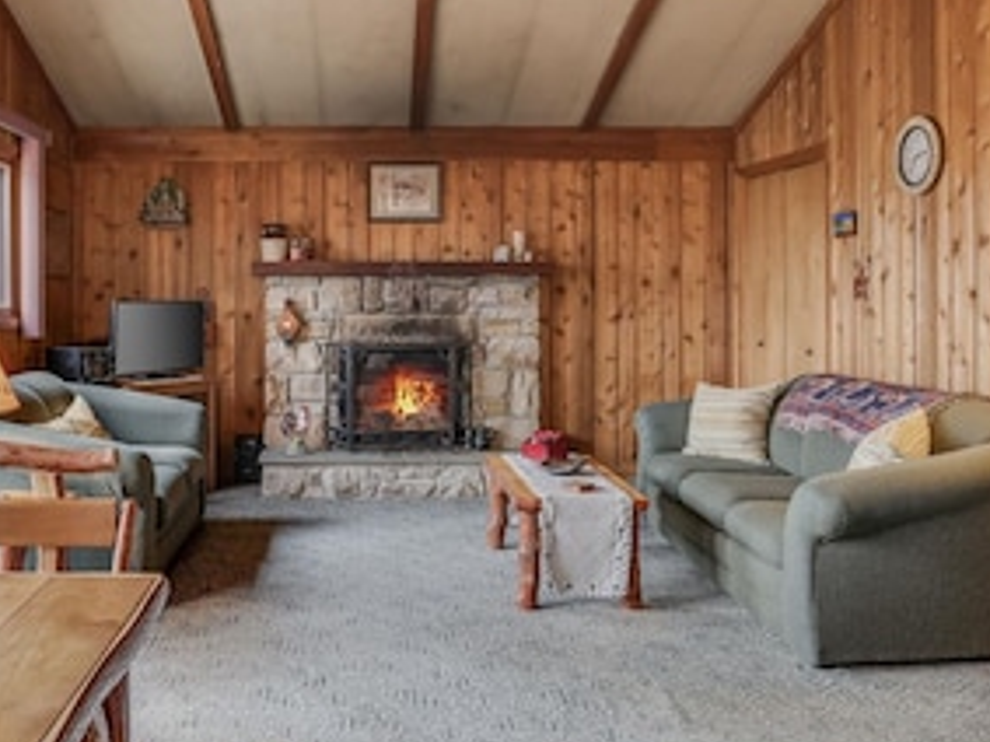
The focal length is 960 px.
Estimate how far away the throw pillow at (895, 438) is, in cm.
363.9
